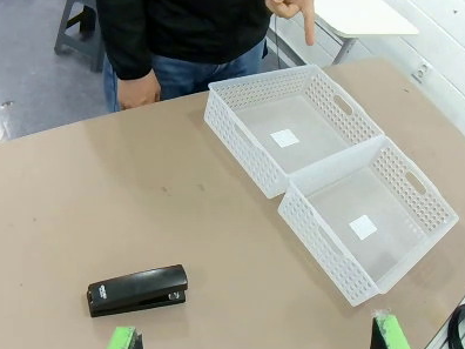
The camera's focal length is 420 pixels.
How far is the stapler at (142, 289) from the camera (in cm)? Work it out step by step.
True size ~ 11.6 cm
Edge pixels: (87, 299), (186, 282)
Size in pixels = sqrt((186 - 87)**2 + (299 - 282)**2) = 100 px
Depth = focal length * true size / size in pixels = 420 * 11.6 / 100 = 48.7 cm
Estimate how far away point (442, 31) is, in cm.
173.7
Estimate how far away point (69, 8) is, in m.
1.83
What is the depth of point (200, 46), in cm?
75.1
